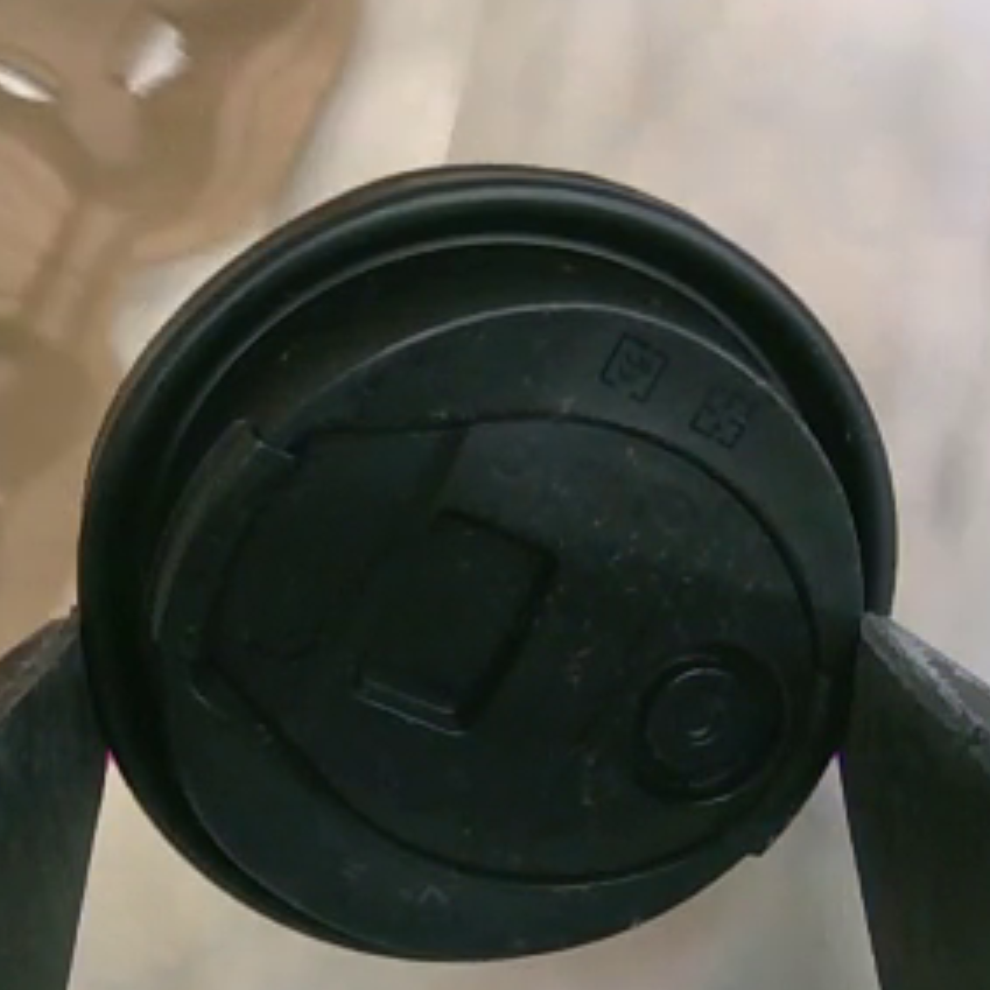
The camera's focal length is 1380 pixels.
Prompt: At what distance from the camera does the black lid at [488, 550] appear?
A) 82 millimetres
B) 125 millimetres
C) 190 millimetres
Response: B

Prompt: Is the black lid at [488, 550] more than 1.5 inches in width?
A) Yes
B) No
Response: A

